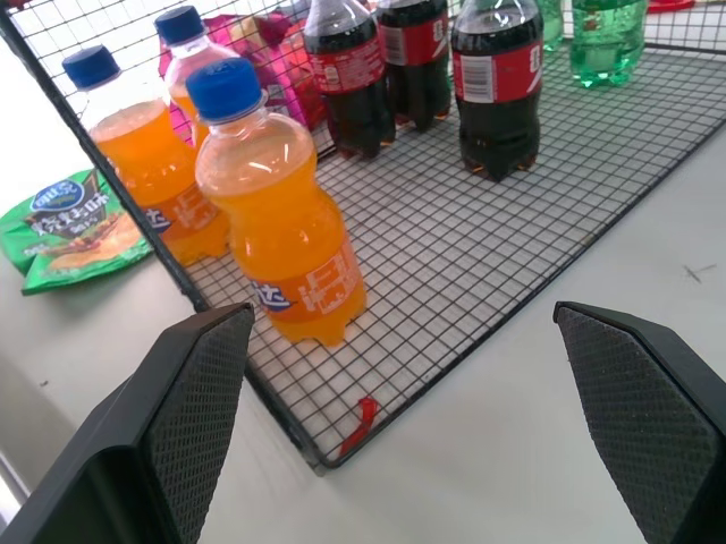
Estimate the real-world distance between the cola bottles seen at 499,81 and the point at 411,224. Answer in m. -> The segment joining the cola bottles seen at 499,81 and the point at 411,224 has a length of 0.113 m.
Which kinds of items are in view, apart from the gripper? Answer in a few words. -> Drink bottles, snack bags, wire rack
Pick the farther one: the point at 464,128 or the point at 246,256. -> Checking the point at 464,128 against the point at 246,256, the farther from the camera turns out to be the point at 464,128.
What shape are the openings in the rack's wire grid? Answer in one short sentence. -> The openings are roughly square.
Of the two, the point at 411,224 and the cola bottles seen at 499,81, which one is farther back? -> Depth comparison of the point at 411,224 and the cola bottles seen at 499,81: the farther is the point at 411,224.
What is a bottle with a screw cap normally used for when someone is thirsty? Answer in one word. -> Drinking
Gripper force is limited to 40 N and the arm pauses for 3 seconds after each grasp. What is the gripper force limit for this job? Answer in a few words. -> 40 N
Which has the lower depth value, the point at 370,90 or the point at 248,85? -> Of the point at 370,90 and the point at 248,85, the camera is closer to the point at 248,85.
